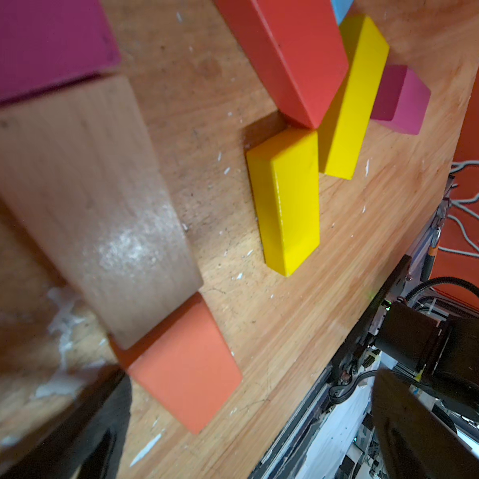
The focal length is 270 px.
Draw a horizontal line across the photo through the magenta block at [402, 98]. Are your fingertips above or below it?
Below
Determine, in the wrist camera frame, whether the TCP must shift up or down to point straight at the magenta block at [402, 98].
up
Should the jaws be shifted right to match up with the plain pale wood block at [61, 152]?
No
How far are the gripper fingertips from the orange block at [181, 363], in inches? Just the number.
1.0
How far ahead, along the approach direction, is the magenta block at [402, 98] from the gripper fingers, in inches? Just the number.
4.3
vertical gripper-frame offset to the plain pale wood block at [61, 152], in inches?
up 3.1
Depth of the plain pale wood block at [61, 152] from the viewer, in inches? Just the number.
2.0
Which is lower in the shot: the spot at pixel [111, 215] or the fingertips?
The fingertips
